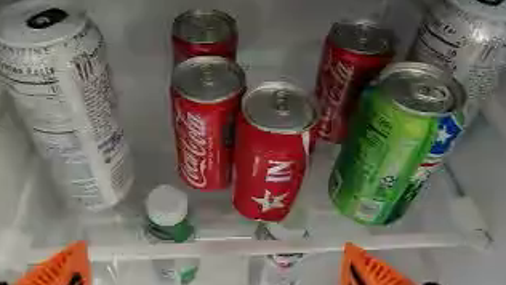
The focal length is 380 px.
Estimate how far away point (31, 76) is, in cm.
21.7
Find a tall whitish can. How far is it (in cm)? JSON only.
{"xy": [69, 114], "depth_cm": 24.0}
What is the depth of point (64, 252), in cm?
16.9
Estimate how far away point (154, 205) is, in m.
0.37
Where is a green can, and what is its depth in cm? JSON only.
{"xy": [380, 156], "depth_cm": 25.8}
